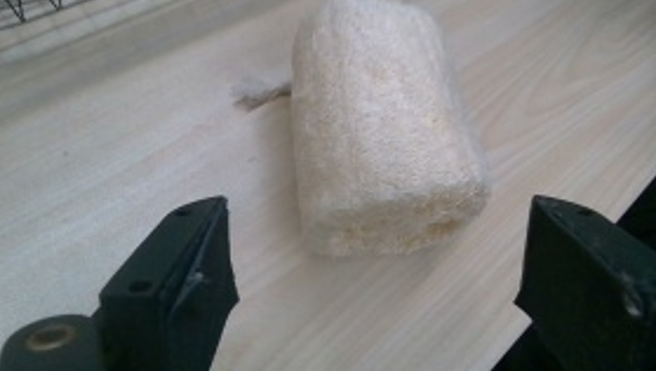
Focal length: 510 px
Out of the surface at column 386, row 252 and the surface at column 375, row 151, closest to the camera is the surface at column 375, row 151.
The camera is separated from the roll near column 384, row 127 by 0.15 metres.
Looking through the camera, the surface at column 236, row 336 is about 0.17 metres away.
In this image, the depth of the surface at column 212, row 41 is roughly 0.21 metres.
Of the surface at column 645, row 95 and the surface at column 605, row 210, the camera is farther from the surface at column 645, row 95.
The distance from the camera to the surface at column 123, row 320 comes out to 0.07 metres.
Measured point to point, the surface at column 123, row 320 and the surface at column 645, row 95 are 0.32 metres apart.
